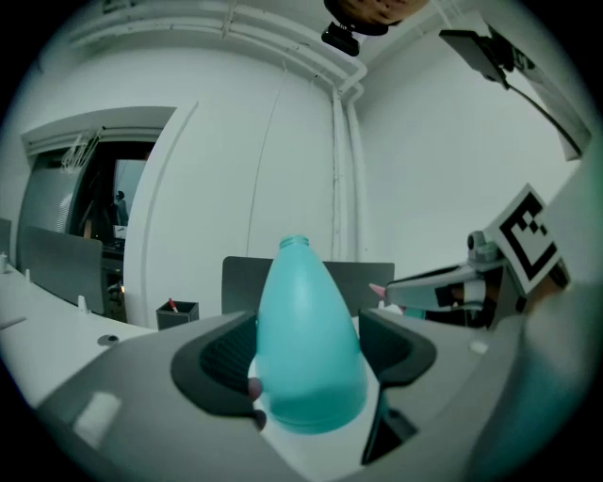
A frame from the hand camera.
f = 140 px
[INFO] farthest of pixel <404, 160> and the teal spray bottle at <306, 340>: pixel <404, 160>
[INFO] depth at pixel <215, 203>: 571mm
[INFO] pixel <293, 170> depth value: 780mm
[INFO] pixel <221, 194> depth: 587mm
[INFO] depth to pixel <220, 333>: 64mm
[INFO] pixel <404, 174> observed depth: 759mm
